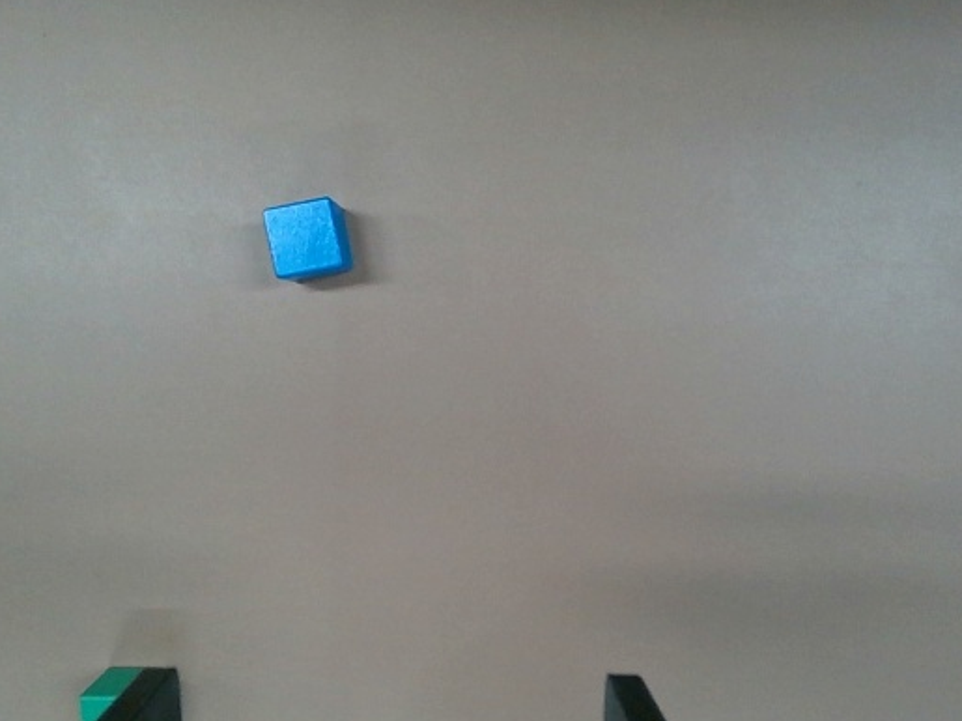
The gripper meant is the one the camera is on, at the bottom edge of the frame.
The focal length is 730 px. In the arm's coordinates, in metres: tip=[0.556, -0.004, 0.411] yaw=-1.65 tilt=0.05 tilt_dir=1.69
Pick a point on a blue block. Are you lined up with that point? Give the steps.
Blue block: at (307, 230)
Where the gripper would land: (455, 438)
Gap right in the image ≈ -0.102 m
Gap up in the image ≈ 0.154 m
Image right, in the arm's axes = (cos(yaw), sin(yaw)) = (cos(-1.65), sin(-1.65)) = (-0.079, -0.997)
Image up, in the arm's axes = (-sin(yaw), cos(yaw)) = (0.997, -0.079)
Move = gap right × image right + gap up × image up = -0.102 × (-0.079, -0.997) + 0.154 × (0.997, -0.079) = (0.162, 0.090) m
New position = tip + move = (0.556, -0.004) + (0.162, 0.090) = (0.718, 0.086) m
Distance to move = √(0.162² + 0.090²) = 0.185 m
Lined up (within 0.02 m)? 0.185 ≥ 0.02, so no
